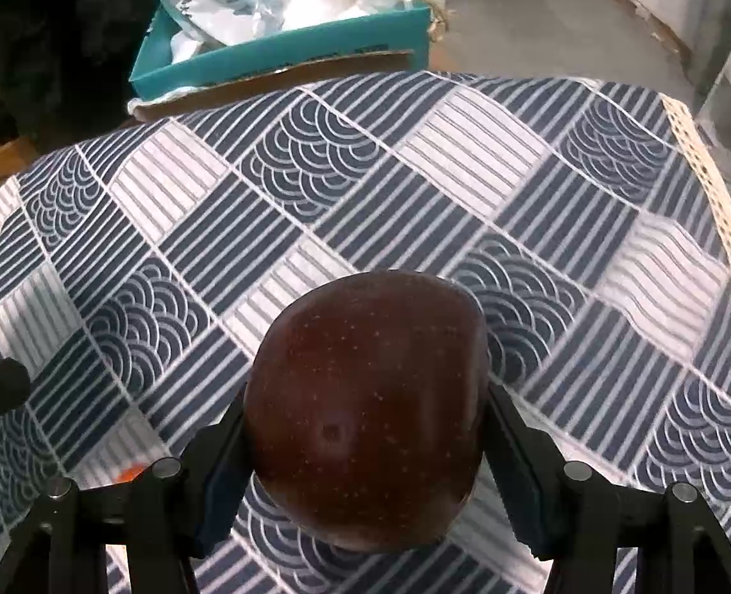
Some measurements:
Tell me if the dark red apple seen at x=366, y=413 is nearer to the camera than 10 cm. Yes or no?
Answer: Yes.
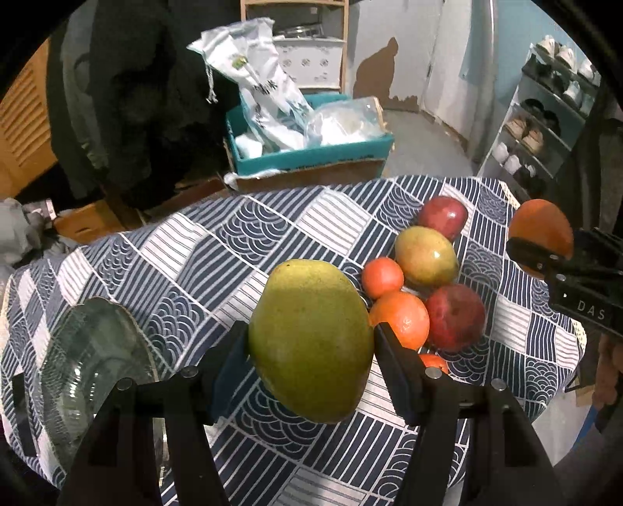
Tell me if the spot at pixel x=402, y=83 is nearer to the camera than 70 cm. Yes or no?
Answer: No.
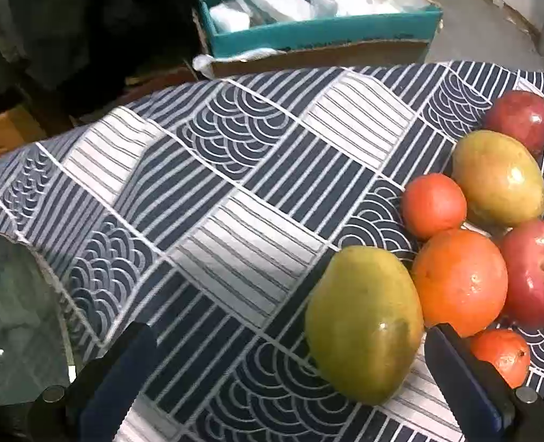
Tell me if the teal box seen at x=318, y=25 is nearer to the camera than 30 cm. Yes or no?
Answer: No.
